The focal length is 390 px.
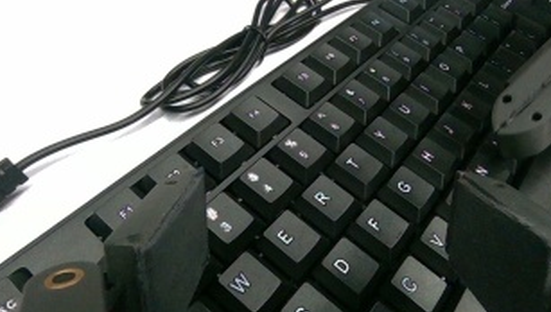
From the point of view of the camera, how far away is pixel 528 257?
0.063 metres

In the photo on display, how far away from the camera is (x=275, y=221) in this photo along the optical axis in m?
0.122

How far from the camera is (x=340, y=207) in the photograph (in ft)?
0.417

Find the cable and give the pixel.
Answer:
(221, 65)

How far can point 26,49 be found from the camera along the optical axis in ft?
0.618

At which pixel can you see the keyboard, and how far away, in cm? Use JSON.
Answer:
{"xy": [381, 103], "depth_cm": 16.0}

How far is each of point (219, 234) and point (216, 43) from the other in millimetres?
119

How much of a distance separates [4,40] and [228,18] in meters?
0.108

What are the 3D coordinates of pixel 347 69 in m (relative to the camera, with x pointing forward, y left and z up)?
(0.170, -0.032, 0.038)

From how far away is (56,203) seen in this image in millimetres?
142

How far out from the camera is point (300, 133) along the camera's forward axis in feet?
0.470

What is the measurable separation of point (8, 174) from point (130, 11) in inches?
4.52

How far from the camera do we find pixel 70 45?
0.193m

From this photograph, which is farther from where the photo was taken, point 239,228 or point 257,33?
point 257,33

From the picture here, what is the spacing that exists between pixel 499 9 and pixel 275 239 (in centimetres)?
18.9

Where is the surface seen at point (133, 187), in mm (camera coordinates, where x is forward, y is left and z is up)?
(126, 45, -10)

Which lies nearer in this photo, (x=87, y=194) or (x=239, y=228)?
(x=239, y=228)

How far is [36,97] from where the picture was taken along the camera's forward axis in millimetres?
171

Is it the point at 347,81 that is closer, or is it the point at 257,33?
the point at 347,81
